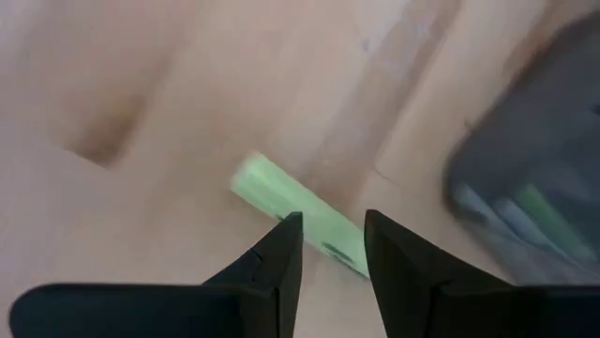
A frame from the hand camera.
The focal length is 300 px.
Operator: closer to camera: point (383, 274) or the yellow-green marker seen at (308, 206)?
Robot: Point (383, 274).
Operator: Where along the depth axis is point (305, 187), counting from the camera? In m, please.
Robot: Approx. 0.134 m.
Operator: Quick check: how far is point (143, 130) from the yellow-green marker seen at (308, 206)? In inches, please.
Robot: Approx. 2.9 in.
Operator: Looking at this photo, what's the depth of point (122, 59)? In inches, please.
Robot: Approx. 4.5 in.
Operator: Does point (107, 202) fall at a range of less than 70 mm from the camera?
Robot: No.
